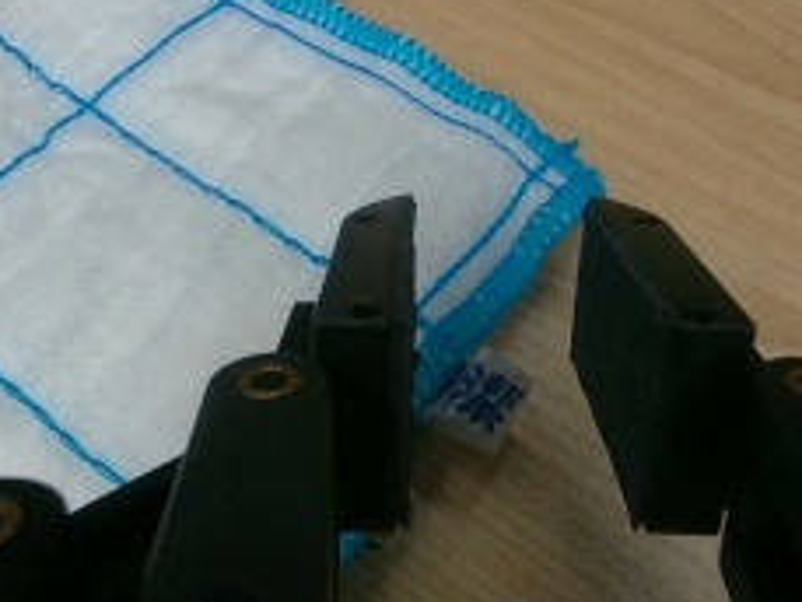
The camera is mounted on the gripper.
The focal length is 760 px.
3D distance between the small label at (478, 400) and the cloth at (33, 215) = 89 millimeters
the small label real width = 12 millimeters
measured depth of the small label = 125 millimeters
